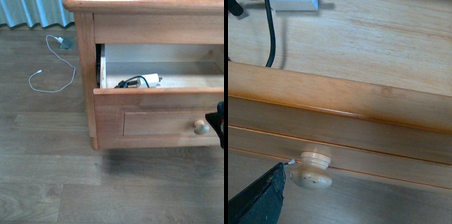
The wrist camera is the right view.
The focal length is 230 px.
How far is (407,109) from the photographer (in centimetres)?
7.4

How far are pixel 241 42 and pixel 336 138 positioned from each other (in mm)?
159

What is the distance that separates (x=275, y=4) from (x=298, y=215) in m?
0.38

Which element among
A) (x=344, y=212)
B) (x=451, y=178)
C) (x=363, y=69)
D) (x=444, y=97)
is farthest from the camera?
(x=344, y=212)

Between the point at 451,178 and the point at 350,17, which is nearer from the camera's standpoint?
the point at 451,178

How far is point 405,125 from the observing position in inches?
2.86

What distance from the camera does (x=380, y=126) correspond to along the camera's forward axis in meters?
0.08

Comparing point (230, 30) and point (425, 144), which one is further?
point (230, 30)

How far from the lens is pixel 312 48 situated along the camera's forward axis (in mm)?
199

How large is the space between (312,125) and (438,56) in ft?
0.52

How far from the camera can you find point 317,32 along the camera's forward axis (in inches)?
8.14

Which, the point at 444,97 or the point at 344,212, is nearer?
the point at 444,97

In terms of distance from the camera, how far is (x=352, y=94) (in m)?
0.08

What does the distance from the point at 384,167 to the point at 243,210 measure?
0.07 metres

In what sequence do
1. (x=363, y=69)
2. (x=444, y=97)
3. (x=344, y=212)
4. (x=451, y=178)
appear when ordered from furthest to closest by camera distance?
(x=344, y=212), (x=363, y=69), (x=451, y=178), (x=444, y=97)

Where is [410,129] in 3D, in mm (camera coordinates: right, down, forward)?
(24, 6, 74)

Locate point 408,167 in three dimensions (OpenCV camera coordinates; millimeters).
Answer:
(35, 28, 111)

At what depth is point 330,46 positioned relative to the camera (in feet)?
0.66

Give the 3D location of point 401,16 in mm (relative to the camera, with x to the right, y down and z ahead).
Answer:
(60, -92, 215)

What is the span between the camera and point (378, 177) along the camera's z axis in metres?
0.14

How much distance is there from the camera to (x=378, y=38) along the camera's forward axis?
8.04 inches

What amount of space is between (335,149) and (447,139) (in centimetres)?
5.1

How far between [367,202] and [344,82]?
15.86 inches
